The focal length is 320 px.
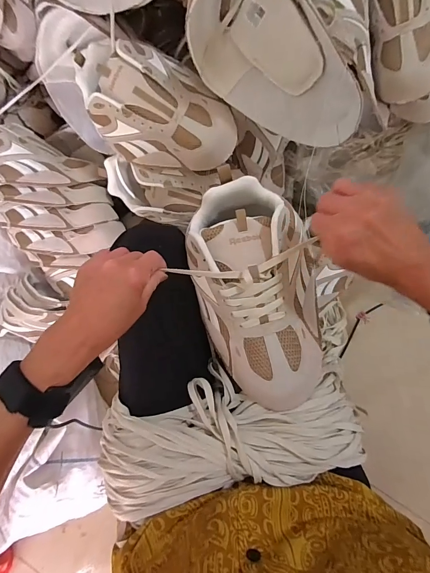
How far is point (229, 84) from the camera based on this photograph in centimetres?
47.1

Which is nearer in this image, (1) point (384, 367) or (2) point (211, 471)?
(2) point (211, 471)

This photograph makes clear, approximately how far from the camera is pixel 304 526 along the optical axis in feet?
1.016

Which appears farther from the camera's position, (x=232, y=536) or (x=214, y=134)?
(x=214, y=134)

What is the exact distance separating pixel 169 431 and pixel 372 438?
0.568m

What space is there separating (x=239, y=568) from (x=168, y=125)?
1.720 feet

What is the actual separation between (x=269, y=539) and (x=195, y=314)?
0.784 feet

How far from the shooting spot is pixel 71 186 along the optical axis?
0.598m

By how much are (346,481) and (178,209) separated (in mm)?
469

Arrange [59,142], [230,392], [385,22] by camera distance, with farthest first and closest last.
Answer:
[59,142]
[385,22]
[230,392]

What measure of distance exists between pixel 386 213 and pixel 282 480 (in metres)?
0.281

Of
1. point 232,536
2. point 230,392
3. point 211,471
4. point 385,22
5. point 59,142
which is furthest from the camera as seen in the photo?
point 59,142

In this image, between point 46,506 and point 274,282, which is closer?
point 274,282

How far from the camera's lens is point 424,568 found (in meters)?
0.247

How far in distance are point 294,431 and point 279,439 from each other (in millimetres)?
20

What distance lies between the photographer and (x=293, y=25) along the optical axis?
0.399 meters

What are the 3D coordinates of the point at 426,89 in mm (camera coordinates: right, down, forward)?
(302, -281, 460)

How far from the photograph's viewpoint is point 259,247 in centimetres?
36.2

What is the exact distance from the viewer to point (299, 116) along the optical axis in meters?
0.454

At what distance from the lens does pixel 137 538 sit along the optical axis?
1.083ft

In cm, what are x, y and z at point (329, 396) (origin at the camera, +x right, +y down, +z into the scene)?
(13.4, 12.9, 37.7)

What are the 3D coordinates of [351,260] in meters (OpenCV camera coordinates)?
(0.120, -0.023, 0.283)

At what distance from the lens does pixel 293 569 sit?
0.268 m
